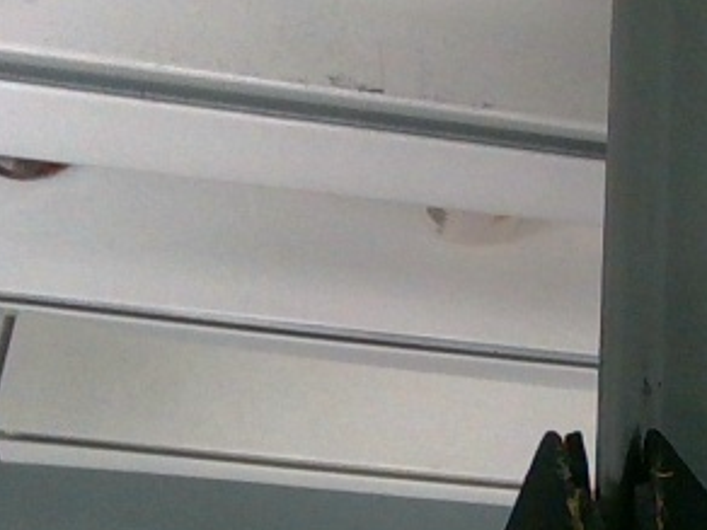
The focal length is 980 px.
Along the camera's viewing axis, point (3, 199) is 0.577 m out.
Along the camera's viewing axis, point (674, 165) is 0.108 m out.
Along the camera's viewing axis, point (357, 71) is 0.261 m out.
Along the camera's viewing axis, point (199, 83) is 0.263 m out.
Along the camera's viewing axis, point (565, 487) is 0.083 m out.
